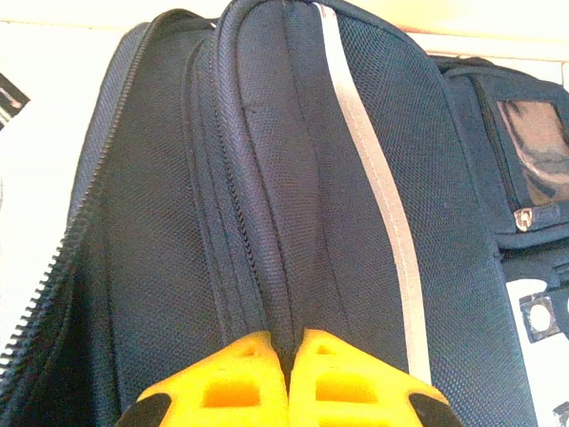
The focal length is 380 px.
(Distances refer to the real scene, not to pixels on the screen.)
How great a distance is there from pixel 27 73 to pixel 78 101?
7.6 cm

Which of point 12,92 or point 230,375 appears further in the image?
point 12,92

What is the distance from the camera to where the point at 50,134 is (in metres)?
0.388

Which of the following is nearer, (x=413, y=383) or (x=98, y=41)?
(x=413, y=383)

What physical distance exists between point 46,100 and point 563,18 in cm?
53.8

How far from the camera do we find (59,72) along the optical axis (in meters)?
0.409

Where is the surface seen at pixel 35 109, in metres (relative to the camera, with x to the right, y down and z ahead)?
(-0.268, -0.112, 0.398)

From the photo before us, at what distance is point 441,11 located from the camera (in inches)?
15.01

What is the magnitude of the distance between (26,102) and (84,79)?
0.067 m

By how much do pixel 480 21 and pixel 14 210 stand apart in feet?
1.673

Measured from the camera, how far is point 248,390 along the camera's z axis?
70 mm

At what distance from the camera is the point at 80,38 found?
419 millimetres

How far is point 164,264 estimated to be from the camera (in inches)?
4.50

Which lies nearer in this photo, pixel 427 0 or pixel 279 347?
pixel 279 347

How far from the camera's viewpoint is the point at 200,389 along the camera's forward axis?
6.6 cm

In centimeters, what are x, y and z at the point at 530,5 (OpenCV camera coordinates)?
(23.7, -20.0, 36.3)

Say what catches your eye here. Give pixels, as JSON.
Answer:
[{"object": "backpack", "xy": [289, 153]}, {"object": "zip", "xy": [31, 315]}]

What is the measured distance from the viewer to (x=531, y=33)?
1.280 feet
